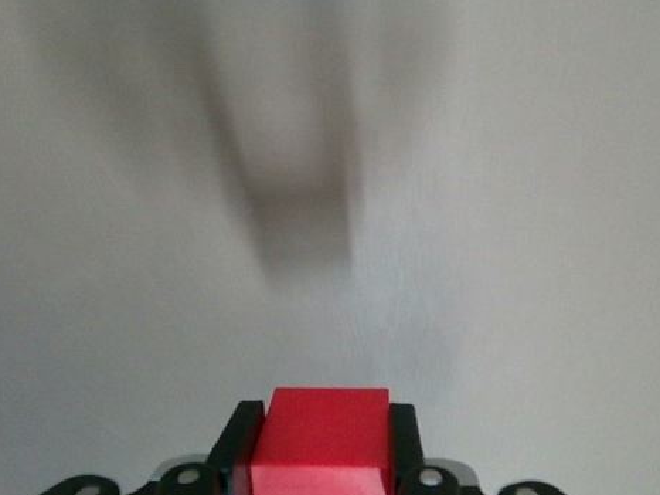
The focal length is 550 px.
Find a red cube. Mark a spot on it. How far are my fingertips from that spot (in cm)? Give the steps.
Where the fingertips would meet: at (325, 457), depth ≈ 16.4 cm
Red cube: at (322, 474), depth ≈ 12.3 cm
Ahead = object depth - fingertip depth = 12.3 - 16.4 = -4.1 cm
Right of the fingertips ≈ 0.2 cm
Down from the fingertips ≈ -1.2 cm
Straight-line distance = √(ahead² + right² + down²) = √((-4.1)² + 0.2² + (-1.2)²) = 4.3 cm
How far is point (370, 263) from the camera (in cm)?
21.6
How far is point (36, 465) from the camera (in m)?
0.257
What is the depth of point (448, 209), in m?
0.208
